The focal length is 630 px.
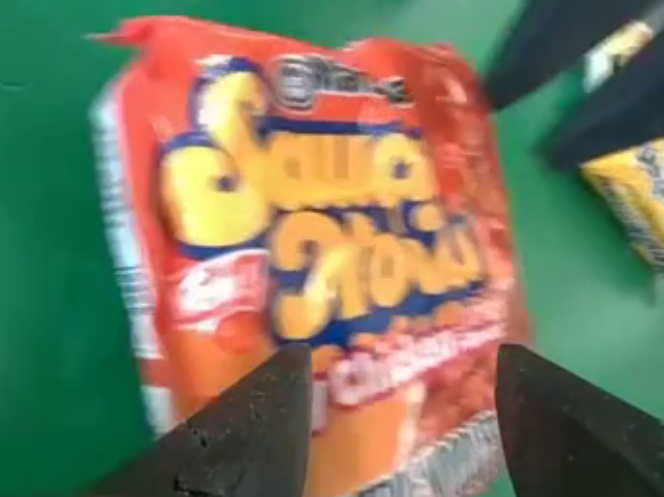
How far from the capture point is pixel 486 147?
0.547 ft

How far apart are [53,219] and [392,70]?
81 mm

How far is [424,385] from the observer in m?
0.134

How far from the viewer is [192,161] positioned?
0.107 metres

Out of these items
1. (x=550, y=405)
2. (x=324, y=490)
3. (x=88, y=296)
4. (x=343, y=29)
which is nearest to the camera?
(x=550, y=405)

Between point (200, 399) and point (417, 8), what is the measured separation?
0.197m

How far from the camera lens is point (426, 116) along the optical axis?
150mm

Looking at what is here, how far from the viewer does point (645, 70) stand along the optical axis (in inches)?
5.52

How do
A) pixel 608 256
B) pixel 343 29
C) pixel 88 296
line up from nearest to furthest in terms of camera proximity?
pixel 88 296 → pixel 343 29 → pixel 608 256

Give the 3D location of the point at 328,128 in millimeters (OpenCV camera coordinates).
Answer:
(-1, -24, 127)

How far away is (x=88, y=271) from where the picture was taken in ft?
0.442

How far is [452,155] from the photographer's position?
0.155m

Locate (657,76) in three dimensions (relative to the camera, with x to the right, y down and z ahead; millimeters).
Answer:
(73, -39, 139)

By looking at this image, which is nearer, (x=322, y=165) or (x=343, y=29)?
(x=322, y=165)

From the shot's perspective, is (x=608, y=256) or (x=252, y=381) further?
(x=608, y=256)

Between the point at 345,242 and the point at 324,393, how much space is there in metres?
0.030

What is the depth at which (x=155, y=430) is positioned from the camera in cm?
13.6

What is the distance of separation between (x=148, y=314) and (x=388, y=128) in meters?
0.067

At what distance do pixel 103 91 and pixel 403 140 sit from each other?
0.071 metres

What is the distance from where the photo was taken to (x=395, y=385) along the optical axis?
128 millimetres

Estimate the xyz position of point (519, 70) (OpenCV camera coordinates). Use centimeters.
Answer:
(5.1, -4.8, 16.9)

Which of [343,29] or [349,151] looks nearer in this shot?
[349,151]

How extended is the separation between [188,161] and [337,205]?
0.104 ft
